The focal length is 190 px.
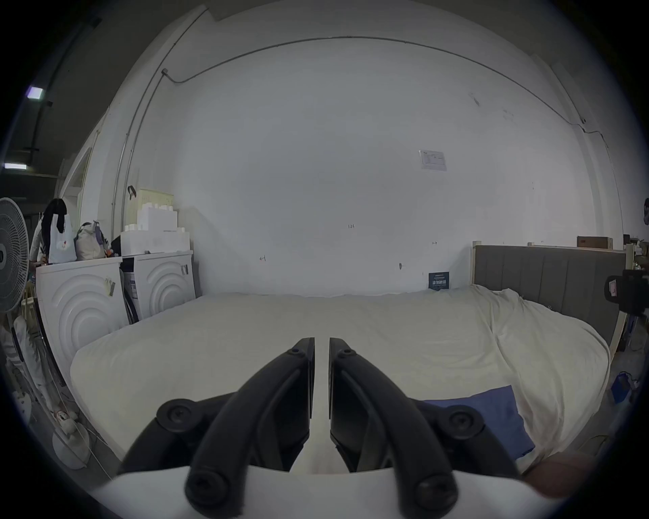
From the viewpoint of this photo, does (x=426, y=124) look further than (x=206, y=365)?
Yes

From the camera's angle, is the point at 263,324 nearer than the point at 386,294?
Yes

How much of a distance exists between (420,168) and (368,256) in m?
0.772

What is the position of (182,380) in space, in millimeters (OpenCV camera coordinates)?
(-375, 317, 347)

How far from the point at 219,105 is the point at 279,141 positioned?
898 mm

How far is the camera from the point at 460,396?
0.921 ft

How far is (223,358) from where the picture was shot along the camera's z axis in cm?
48.1

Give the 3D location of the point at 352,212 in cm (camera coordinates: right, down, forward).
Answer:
(18.9, -32.8, 127.0)

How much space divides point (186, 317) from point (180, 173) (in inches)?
56.67

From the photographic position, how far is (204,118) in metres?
1.296

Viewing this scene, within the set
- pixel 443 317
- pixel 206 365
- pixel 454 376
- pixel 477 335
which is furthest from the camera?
pixel 443 317

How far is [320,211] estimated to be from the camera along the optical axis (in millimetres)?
1288

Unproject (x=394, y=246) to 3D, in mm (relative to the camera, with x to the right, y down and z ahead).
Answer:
(481, -95, 1261)

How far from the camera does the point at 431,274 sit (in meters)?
1.249

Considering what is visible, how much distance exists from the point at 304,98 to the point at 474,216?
5.490ft

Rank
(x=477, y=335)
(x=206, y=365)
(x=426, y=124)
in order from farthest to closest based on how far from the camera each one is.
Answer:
1. (x=426, y=124)
2. (x=477, y=335)
3. (x=206, y=365)

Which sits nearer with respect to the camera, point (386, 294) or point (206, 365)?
point (206, 365)

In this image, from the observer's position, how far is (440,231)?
122.0 cm

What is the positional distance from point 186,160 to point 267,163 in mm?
921

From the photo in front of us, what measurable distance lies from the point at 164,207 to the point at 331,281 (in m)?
1.335

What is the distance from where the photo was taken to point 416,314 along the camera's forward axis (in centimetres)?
78.6

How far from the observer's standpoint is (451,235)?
3.977ft

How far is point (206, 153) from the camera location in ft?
4.354
